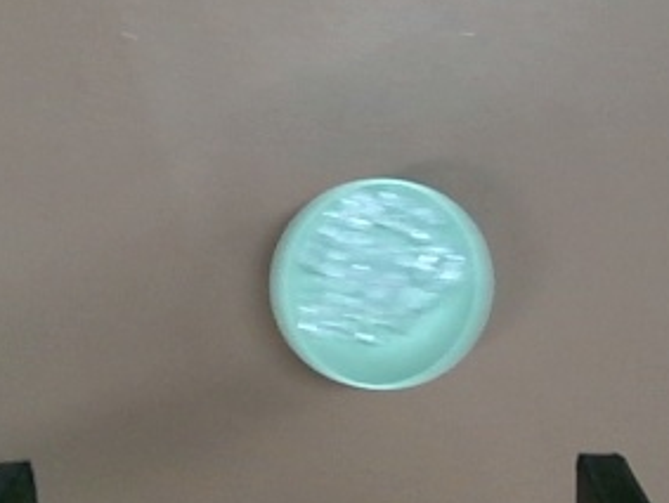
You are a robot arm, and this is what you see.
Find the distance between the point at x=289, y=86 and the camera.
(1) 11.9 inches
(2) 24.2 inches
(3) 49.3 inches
(2)
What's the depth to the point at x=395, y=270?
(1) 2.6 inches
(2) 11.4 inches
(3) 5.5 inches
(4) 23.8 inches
(4)
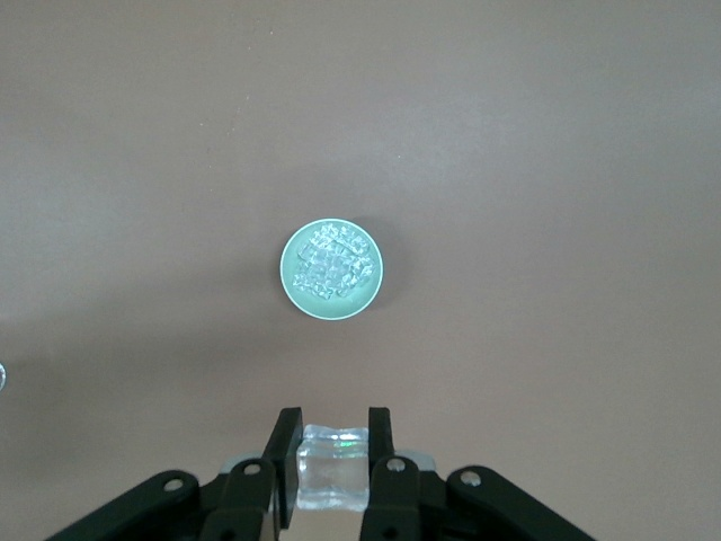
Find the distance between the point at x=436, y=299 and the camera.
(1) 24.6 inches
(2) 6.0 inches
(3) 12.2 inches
(1)
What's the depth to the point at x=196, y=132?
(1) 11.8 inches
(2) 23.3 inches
(2)
